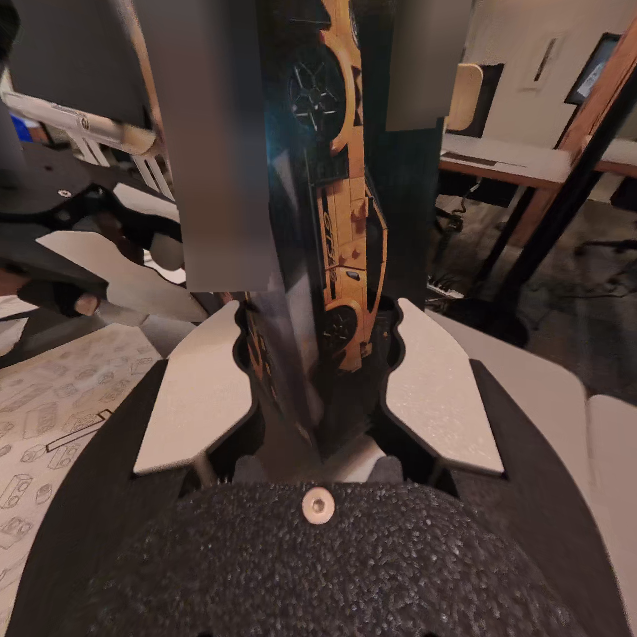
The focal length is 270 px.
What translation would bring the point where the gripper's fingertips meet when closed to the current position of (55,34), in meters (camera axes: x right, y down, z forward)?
(-0.232, -0.241, 0.091)

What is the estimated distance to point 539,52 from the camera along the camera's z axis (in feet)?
14.205

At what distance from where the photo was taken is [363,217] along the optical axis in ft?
0.372

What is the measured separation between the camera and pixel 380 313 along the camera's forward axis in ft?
0.459

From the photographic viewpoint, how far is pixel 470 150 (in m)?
1.312

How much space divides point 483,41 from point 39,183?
705.2 centimetres

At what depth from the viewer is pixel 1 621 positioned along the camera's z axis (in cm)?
11.7

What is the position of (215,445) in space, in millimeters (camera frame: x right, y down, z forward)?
(-24, 30, 64)

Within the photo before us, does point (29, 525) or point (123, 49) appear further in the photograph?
point (123, 49)

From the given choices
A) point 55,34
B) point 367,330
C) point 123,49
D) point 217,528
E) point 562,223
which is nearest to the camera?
point 217,528

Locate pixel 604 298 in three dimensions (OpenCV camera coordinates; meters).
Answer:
(1.735, -0.120, 1.622)

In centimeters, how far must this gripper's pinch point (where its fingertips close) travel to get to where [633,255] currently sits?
317.2

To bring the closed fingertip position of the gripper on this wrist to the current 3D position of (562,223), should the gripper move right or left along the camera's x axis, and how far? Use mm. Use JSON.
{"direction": "right", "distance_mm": 1170}

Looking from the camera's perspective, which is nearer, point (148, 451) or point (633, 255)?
point (148, 451)

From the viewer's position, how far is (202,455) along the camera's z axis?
61 mm

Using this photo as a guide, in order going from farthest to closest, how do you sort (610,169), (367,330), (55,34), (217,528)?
(610,169) > (55,34) > (367,330) > (217,528)

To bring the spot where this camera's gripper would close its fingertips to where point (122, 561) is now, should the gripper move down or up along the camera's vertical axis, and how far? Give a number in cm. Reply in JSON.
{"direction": "down", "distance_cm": 4.8}

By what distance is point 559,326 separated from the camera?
140.5 cm

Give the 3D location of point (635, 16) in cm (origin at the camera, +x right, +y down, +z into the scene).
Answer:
(151.6, -144.1, 127.6)

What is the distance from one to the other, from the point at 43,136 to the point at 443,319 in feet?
3.658

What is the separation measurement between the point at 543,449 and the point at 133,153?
0.318m

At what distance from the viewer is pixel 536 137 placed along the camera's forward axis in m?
4.882

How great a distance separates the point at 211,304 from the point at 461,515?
0.166 m

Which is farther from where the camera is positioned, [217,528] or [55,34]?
[55,34]

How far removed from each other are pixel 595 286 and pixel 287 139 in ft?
7.974

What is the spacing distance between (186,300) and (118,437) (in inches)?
4.64

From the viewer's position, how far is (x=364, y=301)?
13.0 centimetres
